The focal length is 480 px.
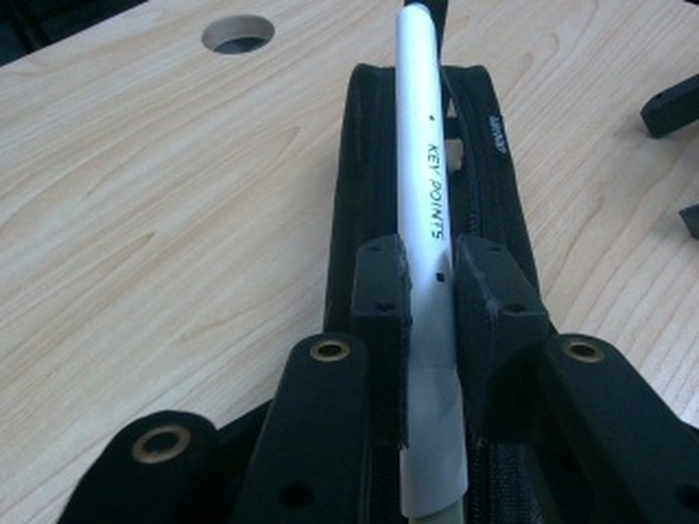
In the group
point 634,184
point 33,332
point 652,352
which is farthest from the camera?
point 634,184

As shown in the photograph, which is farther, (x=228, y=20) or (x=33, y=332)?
(x=228, y=20)

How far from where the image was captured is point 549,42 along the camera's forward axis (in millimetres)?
313

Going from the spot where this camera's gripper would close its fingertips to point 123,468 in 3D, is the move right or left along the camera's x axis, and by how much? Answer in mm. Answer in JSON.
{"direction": "left", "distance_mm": 44}

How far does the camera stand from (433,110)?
5.01 inches

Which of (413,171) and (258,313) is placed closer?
(413,171)

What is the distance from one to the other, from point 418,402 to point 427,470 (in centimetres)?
1.2

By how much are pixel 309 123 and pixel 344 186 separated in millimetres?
122

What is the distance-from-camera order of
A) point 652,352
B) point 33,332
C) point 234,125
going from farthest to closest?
point 234,125
point 33,332
point 652,352

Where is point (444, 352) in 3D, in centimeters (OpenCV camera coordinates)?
(1.9, 1.8, 9.5)

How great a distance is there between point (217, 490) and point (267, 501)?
1.7 centimetres

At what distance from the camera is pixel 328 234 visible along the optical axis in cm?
22.9

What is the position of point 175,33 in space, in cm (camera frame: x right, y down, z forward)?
(-11.9, -15.8, 33.5)

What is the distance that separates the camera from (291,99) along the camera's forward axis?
0.290 meters

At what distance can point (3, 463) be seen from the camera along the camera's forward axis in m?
0.179

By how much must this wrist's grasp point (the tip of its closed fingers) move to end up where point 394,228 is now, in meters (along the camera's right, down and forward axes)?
(-0.004, -0.018, 0.030)

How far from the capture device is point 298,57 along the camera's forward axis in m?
0.314

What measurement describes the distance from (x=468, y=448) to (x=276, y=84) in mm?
263

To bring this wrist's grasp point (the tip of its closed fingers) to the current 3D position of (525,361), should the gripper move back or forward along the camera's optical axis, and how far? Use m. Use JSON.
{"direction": "back", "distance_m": 0.037}

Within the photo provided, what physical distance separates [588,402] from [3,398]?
0.215 metres

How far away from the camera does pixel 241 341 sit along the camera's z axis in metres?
0.200

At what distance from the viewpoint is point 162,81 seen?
305 millimetres

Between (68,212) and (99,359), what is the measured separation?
0.088 metres

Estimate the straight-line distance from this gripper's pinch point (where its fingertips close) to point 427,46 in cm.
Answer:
7.8

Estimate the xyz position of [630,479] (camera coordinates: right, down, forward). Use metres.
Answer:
(0.029, 0.023, 0.047)

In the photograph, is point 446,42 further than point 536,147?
Yes

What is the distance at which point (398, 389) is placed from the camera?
78 millimetres
